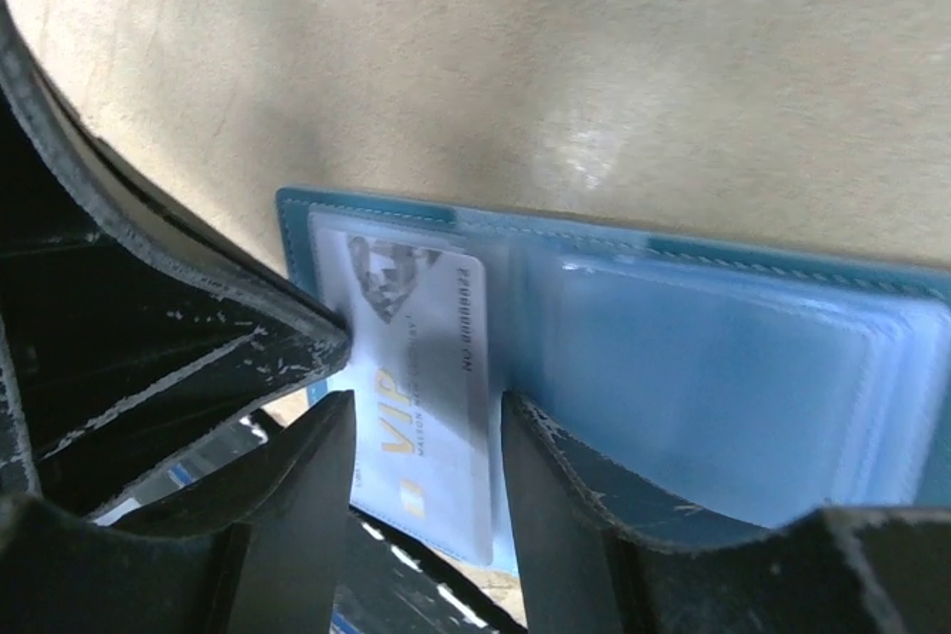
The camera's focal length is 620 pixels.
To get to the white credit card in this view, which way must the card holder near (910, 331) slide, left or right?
left
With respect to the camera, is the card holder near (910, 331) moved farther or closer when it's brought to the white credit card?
farther
